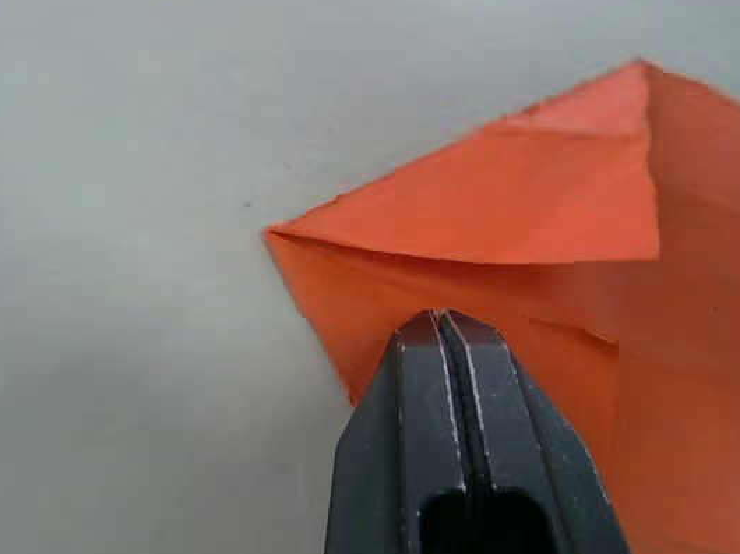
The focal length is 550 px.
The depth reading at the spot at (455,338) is 7.8 centimetres.
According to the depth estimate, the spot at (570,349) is 10.4 centimetres from the camera.
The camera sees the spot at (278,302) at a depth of 10.9 centimetres.
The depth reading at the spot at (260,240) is 11.6 centimetres.
